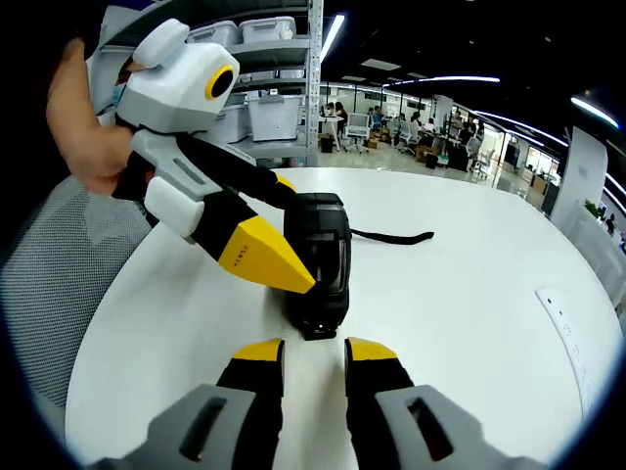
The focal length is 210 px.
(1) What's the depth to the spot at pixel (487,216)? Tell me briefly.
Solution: Estimated at 33.5 centimeters.
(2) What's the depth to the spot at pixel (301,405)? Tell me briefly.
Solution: Estimated at 10.2 centimeters.
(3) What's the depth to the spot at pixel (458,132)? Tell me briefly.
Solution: Estimated at 373.4 centimeters.
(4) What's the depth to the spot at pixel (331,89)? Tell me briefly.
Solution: Estimated at 476.8 centimeters.
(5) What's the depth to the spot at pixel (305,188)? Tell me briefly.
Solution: Estimated at 38.4 centimeters.
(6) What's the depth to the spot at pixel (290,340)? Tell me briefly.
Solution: Estimated at 14.4 centimeters.
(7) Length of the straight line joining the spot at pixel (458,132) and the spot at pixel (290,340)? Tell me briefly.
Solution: My estimate is 578.3 centimeters.
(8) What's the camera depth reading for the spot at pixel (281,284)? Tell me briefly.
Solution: The spot at pixel (281,284) sits about 10.1 centimeters away.
